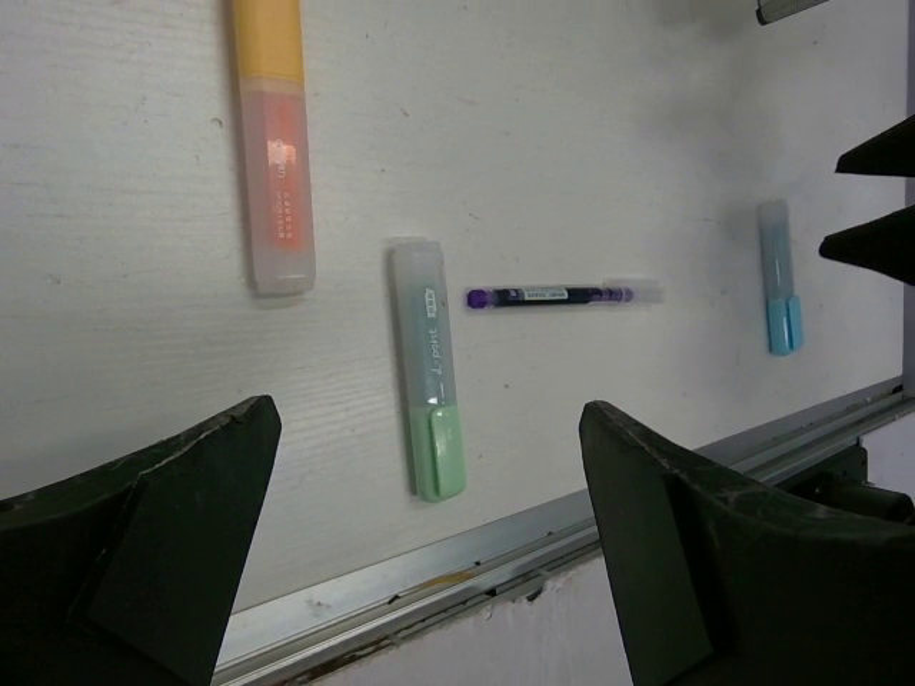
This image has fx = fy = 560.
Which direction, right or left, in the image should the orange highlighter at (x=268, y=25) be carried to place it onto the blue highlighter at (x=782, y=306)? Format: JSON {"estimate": "right"}
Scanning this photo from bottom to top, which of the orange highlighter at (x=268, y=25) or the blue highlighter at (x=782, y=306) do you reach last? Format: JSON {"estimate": "the orange highlighter"}
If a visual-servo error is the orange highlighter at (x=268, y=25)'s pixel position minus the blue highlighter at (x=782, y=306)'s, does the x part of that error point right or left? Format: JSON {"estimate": "left"}
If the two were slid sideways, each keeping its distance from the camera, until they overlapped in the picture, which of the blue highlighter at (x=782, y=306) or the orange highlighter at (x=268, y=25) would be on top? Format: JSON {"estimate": "the orange highlighter"}
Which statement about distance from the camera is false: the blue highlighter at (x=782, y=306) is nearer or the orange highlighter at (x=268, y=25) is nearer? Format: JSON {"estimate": "the blue highlighter is nearer"}
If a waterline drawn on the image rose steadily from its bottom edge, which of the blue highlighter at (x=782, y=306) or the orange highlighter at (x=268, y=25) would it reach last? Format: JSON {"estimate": "the orange highlighter"}
